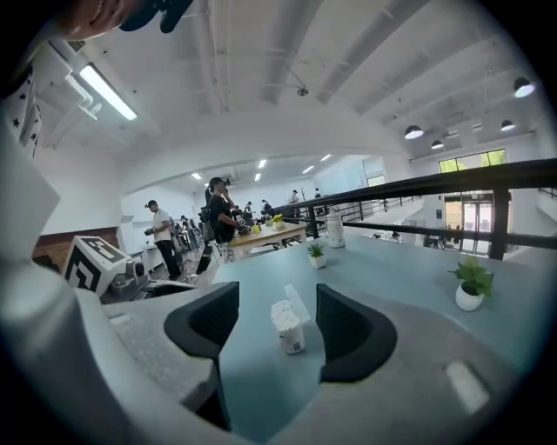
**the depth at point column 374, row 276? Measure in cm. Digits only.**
31.2

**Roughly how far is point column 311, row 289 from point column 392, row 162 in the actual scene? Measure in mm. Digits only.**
6143

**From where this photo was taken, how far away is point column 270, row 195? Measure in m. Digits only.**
5.261

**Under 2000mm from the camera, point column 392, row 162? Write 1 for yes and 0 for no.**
0

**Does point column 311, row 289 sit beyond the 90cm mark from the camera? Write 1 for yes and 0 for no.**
0

